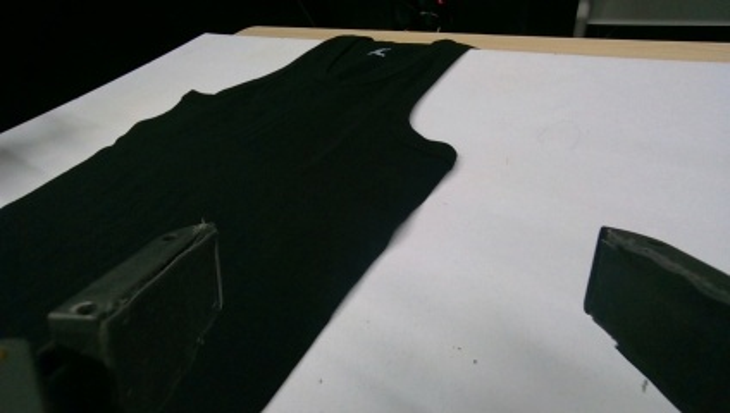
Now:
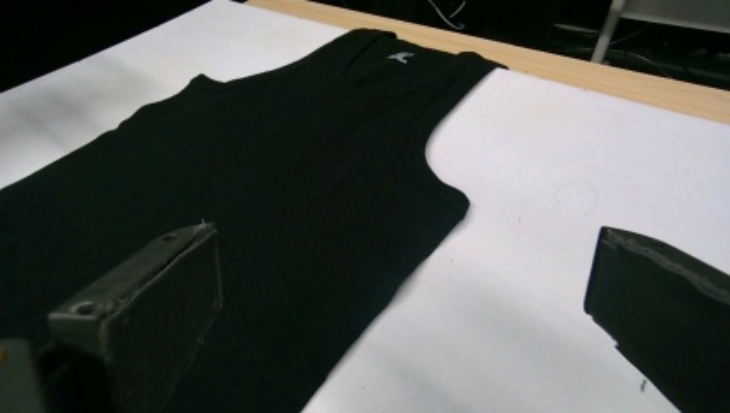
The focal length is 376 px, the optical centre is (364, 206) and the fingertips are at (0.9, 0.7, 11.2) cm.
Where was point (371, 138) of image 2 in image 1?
[356, 116]
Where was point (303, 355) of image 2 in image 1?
[304, 302]
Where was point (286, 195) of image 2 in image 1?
[279, 171]
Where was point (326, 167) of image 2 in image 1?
[315, 144]
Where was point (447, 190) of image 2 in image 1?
[433, 145]
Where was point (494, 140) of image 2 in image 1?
[475, 102]
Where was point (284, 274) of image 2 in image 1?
[281, 235]
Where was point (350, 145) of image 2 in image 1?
[337, 124]
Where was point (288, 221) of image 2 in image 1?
[282, 191]
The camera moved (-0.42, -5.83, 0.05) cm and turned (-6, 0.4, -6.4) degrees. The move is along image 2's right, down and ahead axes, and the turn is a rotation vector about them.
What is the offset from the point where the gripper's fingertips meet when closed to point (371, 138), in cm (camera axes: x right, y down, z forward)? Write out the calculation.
Same point in image 1: (356, 116)
Lens distortion: small
Without the rotation = (356, 116) rotated by (6, -0.4, 6.4) degrees = (366, 73)
Disparity in y = 73 - 138 = -65 px
Pixels from centre = 73 - 206 = -133 px
Depth = (focal length · move down - pixels from centre · move ahead) / disparity = (376 · (-5.83) - (-133) · 0.05) / (-65) = (-2192.08 - (-6.65)) / (-65) = -2185.43 / (-65) = 33.6 cm
Right of the camera = (x - centre x) · depth / focal length = (371 - 364) · 33.6 / 376 = 0.6 cm
Down from the camera = (y - centre y) · depth / focal length = (138 - 206) · 33.6 / 376 = -6.1 cm
From the fingertips = (right, down, depth) - fingertips = (0.6, -6.1, 33.6) - (0.9, 0.7, 11.2) = (-0.3, -6.8, 22.4) cm
Between the fingers? no
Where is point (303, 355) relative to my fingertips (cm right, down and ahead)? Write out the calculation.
Same point in image 1: (304, 302)
Lens distortion: small
Without the rotation = (304, 302) rotated by (6, -0.4, 6.4) degrees = (295, 254)
Disparity in y = 254 - 355 = -101 px
Pixels from centre = 254 - 206 = 48 px
Depth = (focal length · move down - pixels from centre · move ahead) / disparity = (376 · (-5.83) - 48 · 0.05) / (-101) = (-2192.08 - 2.4) / (-101) = -2194.48 / (-101) = 21.7 cm
Right of the camera = (x - centre x) · depth / focal length = (303 - 364) · 21.7 / 376 = -3.5 cm
Down from the camera = (y - centre y) · depth / focal length = (355 - 206) · 21.7 / 376 = 8.6 cm
From the fingertips = (right, down, depth) - fingertips = (-3.5, 8.6, 21.7) - (0.9, 0.7, 11.2) = (-4.4, 7.9, 10.5) cm
Between the fingers? no
